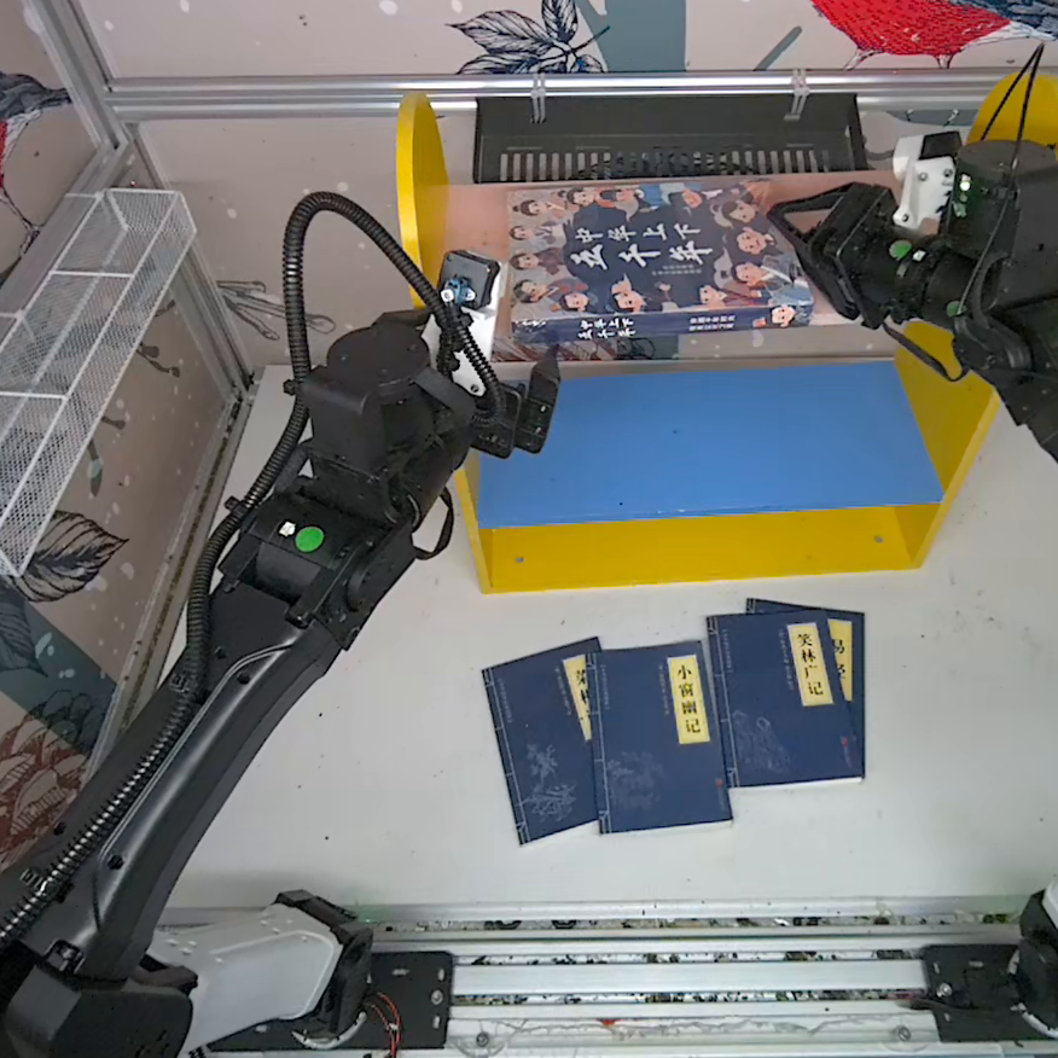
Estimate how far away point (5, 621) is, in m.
0.818
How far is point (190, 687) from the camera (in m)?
0.438
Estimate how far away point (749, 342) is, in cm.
125.0
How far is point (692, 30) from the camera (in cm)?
93.2
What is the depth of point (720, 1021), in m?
0.737
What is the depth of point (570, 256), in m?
0.712
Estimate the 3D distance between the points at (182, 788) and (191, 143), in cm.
81.1
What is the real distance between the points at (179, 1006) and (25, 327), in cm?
60.2
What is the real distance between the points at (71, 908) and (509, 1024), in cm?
47.3
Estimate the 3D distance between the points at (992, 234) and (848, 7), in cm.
48.7
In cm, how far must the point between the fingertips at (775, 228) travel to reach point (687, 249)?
7.4
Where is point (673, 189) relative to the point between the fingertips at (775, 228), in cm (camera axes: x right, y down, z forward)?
-8.1, -4.7, 5.1
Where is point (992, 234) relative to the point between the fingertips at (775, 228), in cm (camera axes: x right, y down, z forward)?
10.1, 4.7, -17.7
